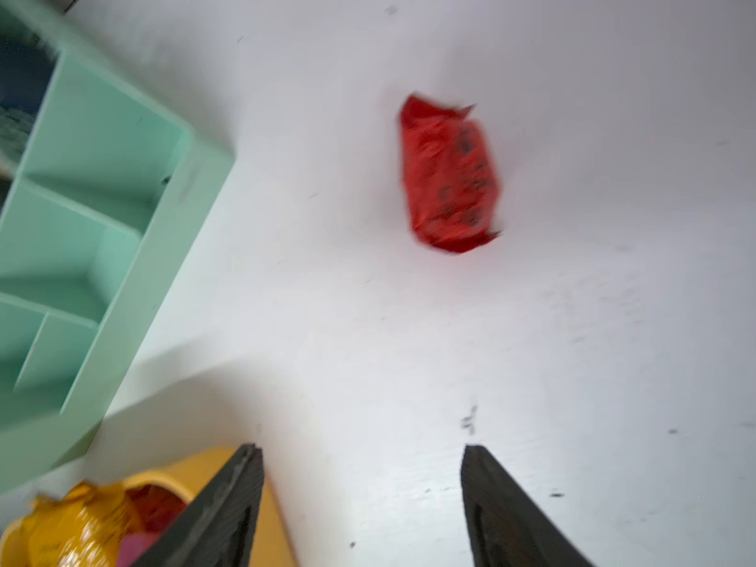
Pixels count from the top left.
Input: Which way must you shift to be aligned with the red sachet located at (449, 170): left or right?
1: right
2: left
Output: 1
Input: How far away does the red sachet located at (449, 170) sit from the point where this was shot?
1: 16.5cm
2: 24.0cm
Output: 1
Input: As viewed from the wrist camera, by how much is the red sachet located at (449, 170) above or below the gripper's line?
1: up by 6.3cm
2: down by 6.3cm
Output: 1
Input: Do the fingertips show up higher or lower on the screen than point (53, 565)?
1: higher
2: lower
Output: 1
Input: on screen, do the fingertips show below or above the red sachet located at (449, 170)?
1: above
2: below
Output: 2
